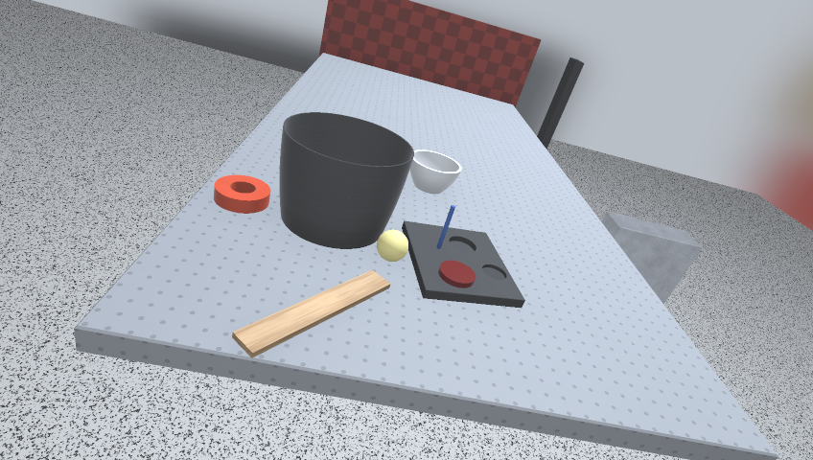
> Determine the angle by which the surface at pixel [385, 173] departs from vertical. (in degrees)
1
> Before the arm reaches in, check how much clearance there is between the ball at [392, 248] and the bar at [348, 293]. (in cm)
3
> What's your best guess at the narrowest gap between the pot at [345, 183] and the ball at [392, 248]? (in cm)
1
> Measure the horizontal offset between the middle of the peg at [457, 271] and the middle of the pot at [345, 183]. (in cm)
19
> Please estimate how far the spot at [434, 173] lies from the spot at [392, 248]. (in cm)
23
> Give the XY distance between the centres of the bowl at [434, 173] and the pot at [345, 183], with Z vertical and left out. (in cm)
24
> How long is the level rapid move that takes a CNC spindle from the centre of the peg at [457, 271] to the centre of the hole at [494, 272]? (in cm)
6
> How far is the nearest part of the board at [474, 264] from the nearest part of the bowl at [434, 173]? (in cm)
11
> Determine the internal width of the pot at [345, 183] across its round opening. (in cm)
16
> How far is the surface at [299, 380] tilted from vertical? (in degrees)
0
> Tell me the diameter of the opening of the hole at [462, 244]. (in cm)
4
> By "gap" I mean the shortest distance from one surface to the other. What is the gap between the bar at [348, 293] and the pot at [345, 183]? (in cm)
5
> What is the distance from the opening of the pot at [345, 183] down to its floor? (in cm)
12
